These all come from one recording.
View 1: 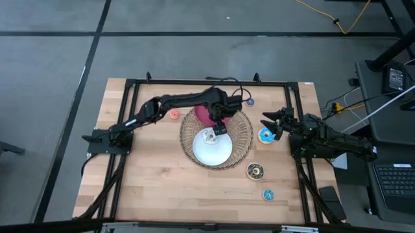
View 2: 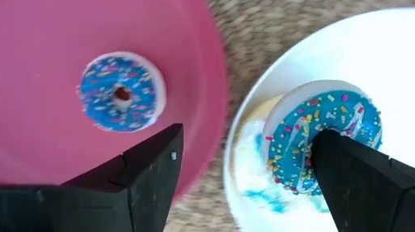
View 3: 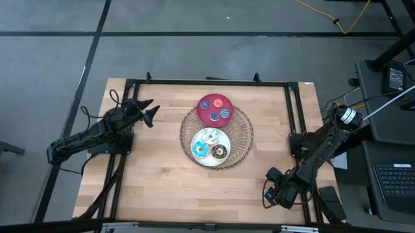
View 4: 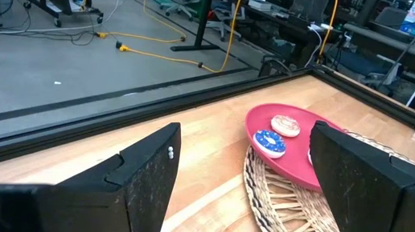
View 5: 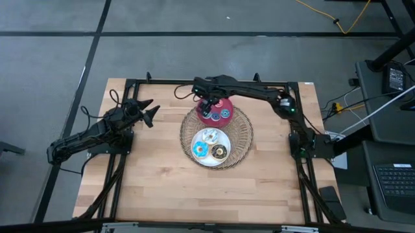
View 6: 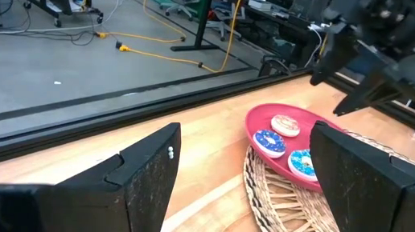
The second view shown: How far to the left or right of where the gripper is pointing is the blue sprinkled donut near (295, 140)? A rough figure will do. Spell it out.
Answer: Right by seventeen millimetres
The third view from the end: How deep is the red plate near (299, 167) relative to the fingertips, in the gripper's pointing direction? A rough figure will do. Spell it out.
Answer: Two hundred fifteen millimetres
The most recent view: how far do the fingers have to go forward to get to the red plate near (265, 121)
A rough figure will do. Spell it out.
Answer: Three hundred three millimetres
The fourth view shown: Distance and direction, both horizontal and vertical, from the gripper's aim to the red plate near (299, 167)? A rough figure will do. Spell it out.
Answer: Right by one hundred millimetres, down by one hundred seventy-five millimetres
